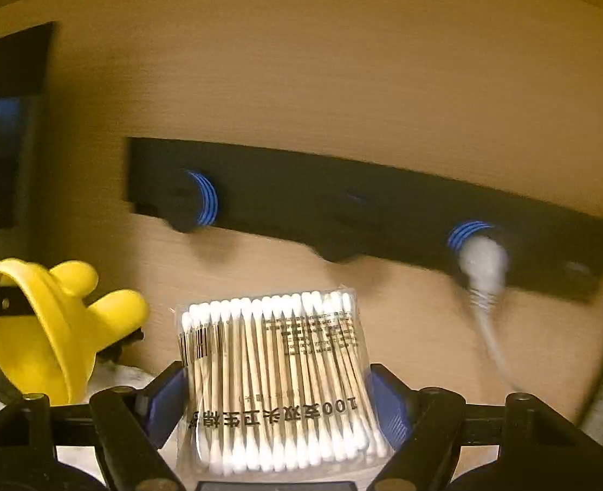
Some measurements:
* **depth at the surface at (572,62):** 10.7 inches
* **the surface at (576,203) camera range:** 11.8 inches
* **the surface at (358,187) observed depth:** 13.4 inches
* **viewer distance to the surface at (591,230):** 11.4 inches
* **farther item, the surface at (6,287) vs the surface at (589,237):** The surface at (589,237)
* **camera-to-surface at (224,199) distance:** 14.8 inches
